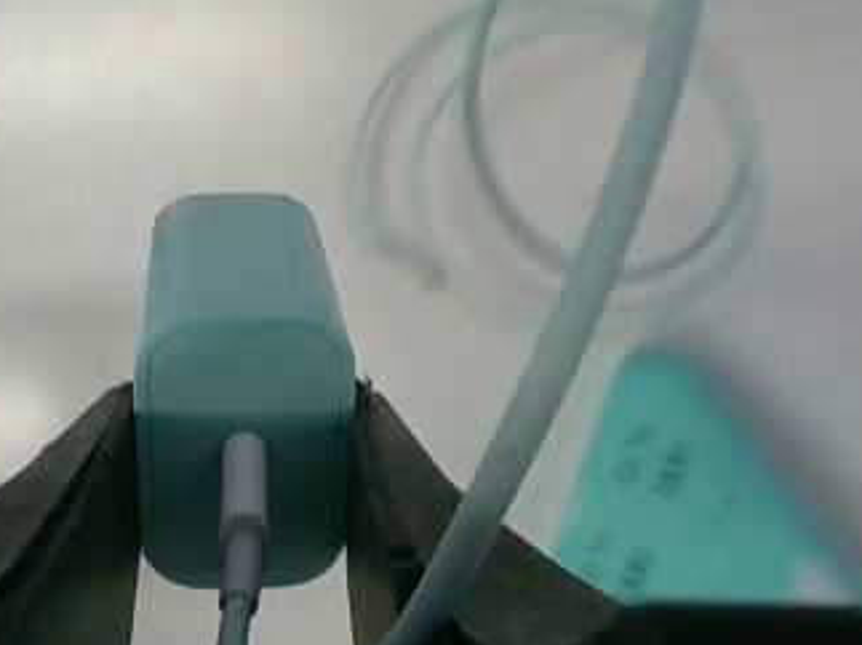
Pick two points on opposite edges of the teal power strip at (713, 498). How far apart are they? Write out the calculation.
Actual span ≈ 8.2 cm
Edges: (585, 454), (822, 536)
Span in pixels = √((822 - 585)² + (536 - 454)²) = 251 px
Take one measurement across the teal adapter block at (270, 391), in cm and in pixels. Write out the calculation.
Actual span ≈ 2.7 cm
Edges: (134, 391), (353, 391)
Span in pixels = 353 - 134 = 219 px
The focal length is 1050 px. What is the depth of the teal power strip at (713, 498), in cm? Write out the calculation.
Distance from the camera = focal length × actual span / span in pixels = 1050 × 8.2 / 251 = 34.3 cm
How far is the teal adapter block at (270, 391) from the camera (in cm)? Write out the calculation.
Distance from the camera = focal length × actual span / span in pixels = 1050 × 2.7 / 219 = 12.9 cm
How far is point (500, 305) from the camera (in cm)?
40.0
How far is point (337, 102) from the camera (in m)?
0.401
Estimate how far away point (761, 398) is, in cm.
38.5
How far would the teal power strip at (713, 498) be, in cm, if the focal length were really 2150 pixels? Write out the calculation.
Distance from the camera = focal length × actual span / span in pixels = 2150 × 8.2 / 251 = 70.2 cm
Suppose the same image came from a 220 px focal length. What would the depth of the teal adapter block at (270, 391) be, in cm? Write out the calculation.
Distance from the camera = focal length × actual span / span in pixels = 220 × 2.7 / 219 = 2.7 cm
